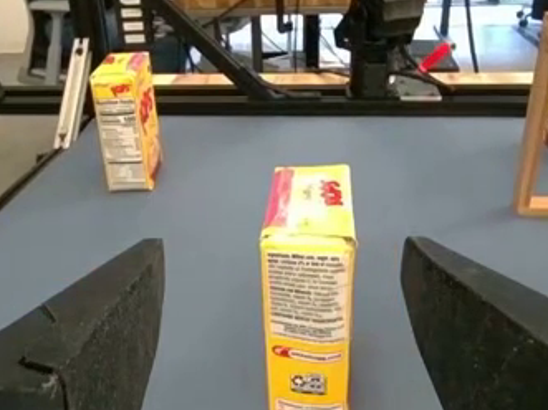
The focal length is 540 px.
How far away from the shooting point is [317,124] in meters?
0.67

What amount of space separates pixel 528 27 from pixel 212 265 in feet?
14.00

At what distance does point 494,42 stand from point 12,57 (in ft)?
11.25

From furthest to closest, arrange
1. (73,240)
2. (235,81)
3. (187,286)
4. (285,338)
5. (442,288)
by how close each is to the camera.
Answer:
1. (235,81)
2. (73,240)
3. (187,286)
4. (285,338)
5. (442,288)

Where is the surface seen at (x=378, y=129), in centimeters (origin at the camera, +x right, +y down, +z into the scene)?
(12.6, -9.2, 65.2)

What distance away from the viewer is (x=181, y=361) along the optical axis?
0.34 meters

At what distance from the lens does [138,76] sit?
0.49m

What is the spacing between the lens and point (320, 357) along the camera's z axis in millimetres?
267

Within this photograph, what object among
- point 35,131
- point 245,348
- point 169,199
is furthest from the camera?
point 35,131

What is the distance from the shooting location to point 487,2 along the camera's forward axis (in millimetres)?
4232

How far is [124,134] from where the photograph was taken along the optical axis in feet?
1.64

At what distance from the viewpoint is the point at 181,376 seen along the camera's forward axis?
0.33m

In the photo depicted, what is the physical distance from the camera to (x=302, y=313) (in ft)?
0.83

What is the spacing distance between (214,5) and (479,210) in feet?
4.52

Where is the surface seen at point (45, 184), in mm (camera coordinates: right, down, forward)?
(-244, -22, 555)

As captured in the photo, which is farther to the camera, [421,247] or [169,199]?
[169,199]

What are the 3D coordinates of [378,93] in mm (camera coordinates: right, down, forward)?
(133, -144, 687)

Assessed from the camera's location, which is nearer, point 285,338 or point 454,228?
point 285,338

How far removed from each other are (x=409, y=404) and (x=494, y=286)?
0.26 metres

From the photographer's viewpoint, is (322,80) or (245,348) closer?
(245,348)

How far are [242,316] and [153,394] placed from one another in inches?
3.29

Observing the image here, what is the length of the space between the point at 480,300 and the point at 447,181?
47.8 cm

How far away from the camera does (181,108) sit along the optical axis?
0.71 metres
